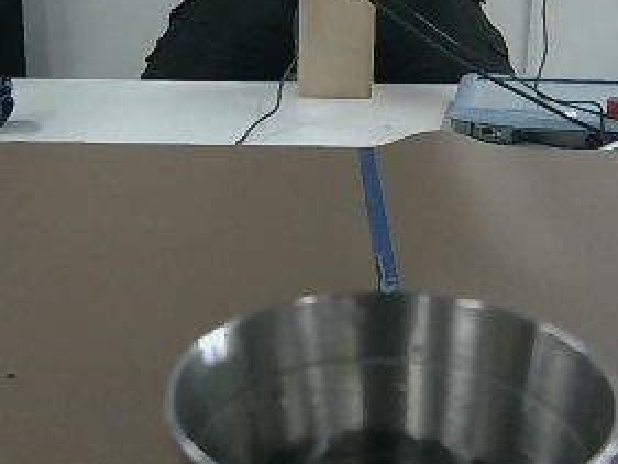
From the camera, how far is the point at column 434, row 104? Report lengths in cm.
125.6 cm
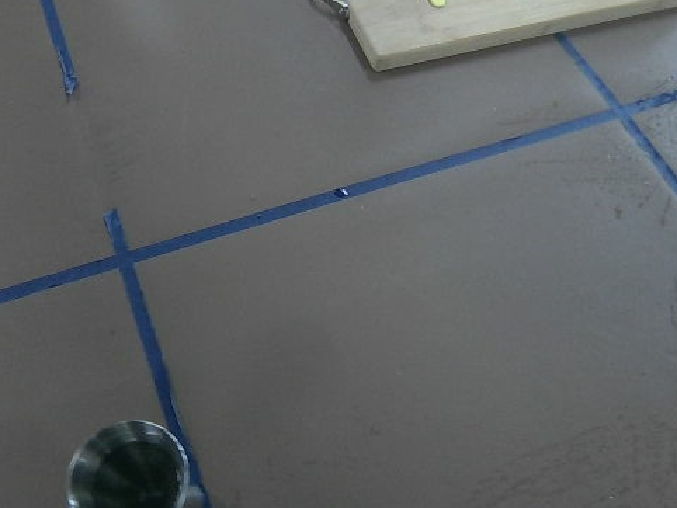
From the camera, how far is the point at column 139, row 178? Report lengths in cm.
46.1 cm
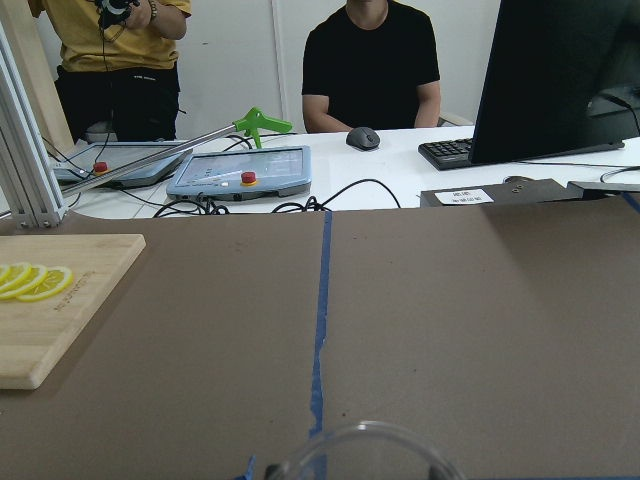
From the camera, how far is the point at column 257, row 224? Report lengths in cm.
62.5 cm
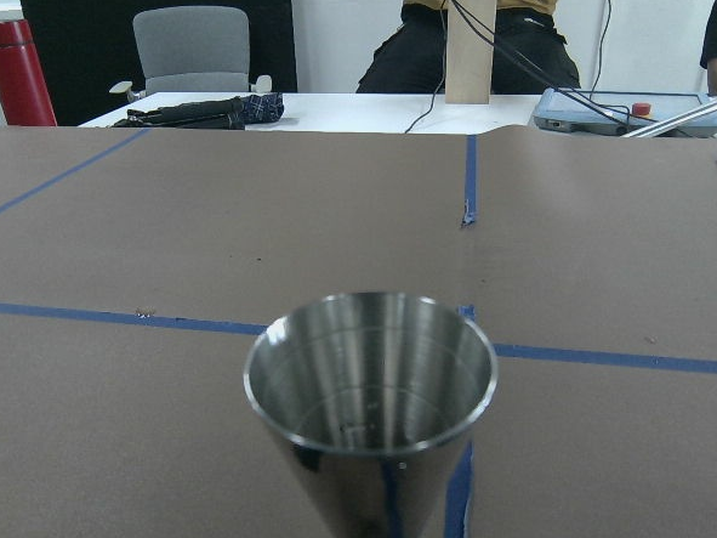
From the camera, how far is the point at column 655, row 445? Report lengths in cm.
23.8 cm
